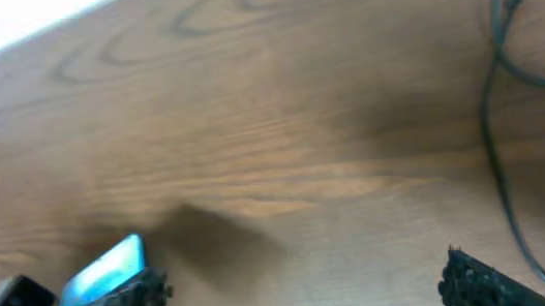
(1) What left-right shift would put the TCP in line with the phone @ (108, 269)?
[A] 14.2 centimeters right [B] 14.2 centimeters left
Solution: B
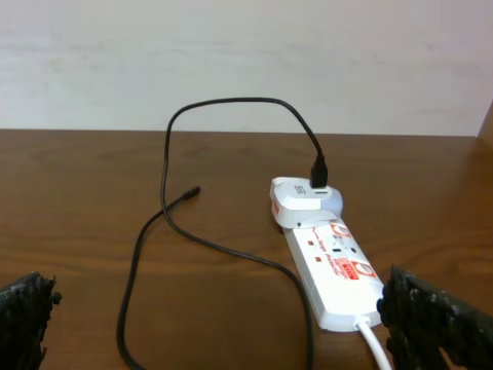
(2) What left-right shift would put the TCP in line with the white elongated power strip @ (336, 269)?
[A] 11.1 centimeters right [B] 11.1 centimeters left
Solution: A
